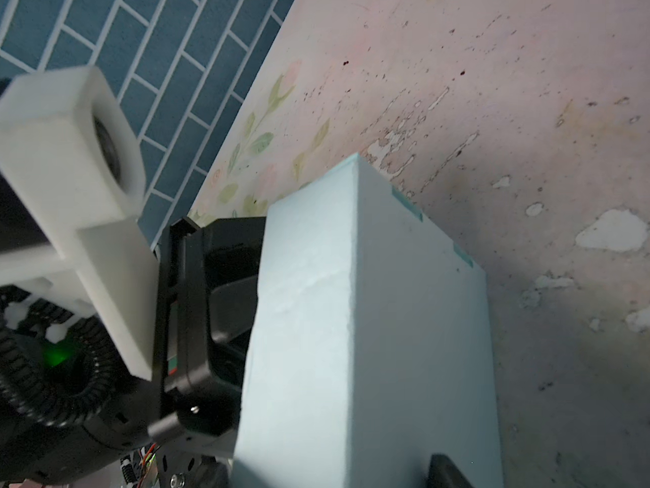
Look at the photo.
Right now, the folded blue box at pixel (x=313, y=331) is 0.038 meters from the gripper tips.
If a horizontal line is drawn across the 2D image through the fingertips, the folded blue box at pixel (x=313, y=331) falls above it.
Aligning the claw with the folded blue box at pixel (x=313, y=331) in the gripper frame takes 0.001 meters left and 0.036 meters up.
